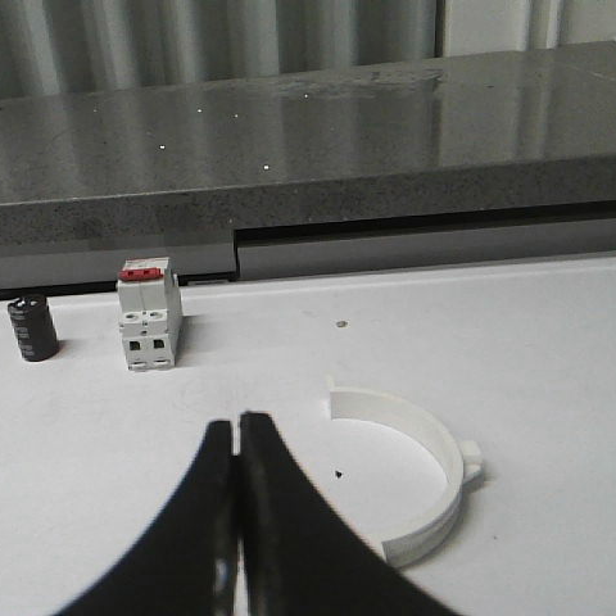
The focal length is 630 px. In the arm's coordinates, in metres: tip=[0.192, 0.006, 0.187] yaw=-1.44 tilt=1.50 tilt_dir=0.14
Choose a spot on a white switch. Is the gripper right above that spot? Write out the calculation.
White switch: at (148, 316)
Where the gripper would land: below the image
Offset right in the image ≈ -0.081 m
Offset up in the image ≈ 0.318 m
Image right, in the arm's axes = (cos(yaw), sin(yaw)) = (cos(-1.44), sin(-1.44)) = (0.130, -0.991)
Image up, in the arm's axes = (-sin(yaw), cos(yaw)) = (0.991, 0.130)
Move = offset right · image right + offset up · image up = -0.081 · (0.130, -0.991) + 0.318 · (0.991, 0.130) = (0.305, 0.122) m
Goal = tip + move = (0.192, 0.006) + (0.305, 0.122) = (0.497, 0.128) m
Length of the move = √(0.305² + 0.122²) = 0.328 m
Lined up (within 0.02 m)? 0.328 ≥ 0.02, so no
